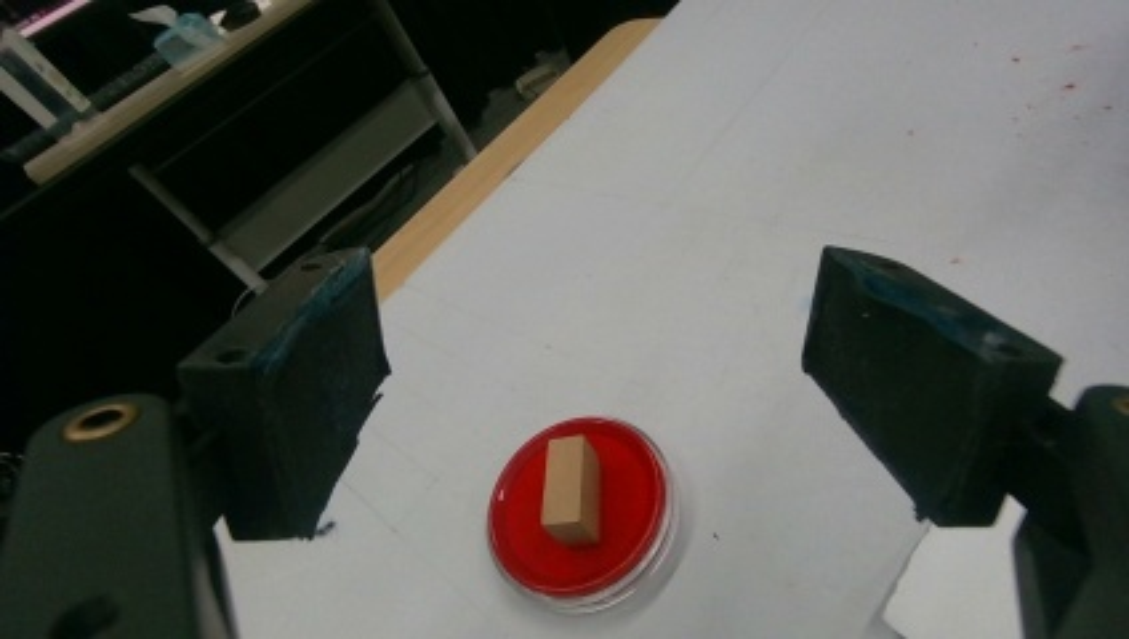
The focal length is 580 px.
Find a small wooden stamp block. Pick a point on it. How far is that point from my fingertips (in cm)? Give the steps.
Where the fingertips would meet: at (590, 294), depth ≈ 10.8 cm
Small wooden stamp block: at (573, 488), depth ≈ 21.1 cm
Forward = object depth - fingertip depth = 21.1 - 10.8 = 10.3 cm
Right of the fingertips ≈ -0.1 cm
Down from the fingertips ≈ 6.6 cm
Distance = √(forward² + right² + down²) = √(10.3² + (-0.1)² + 6.6²) = 12.2 cm
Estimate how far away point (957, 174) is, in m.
0.285
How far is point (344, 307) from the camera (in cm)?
9.2
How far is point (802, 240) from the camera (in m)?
0.297
